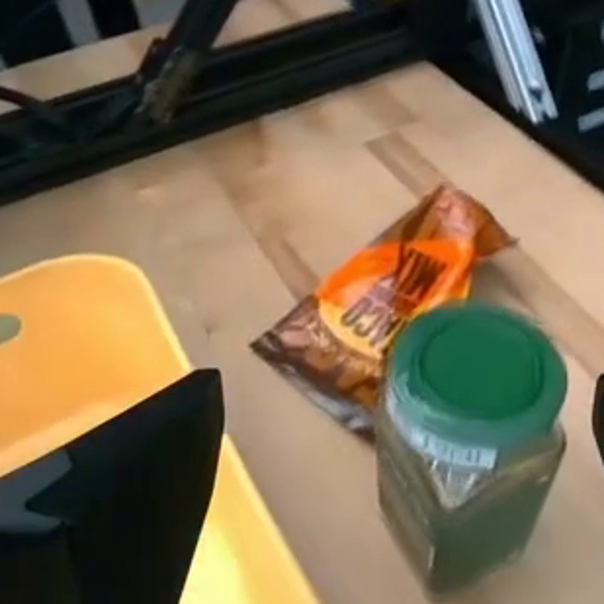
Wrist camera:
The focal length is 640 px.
Query: Jaw opening for the lid seen at <475, 374>?
A) 1.2 centimeters
B) 1.9 centimeters
C) 2.8 centimeters
D) 4.4 centimeters
Result: D
Query: What's the 3D distance the green-lidded jar seen at <472, 434> to the lid seen at <475, 374> (cm)?
Result: 1.6 centimeters.
Query: Where along the depth axis is the green-lidded jar, counting from the camera?
A) 2.2 centimeters
B) 4.3 centimeters
C) 8.1 centimeters
D) 15.3 centimeters
Result: D
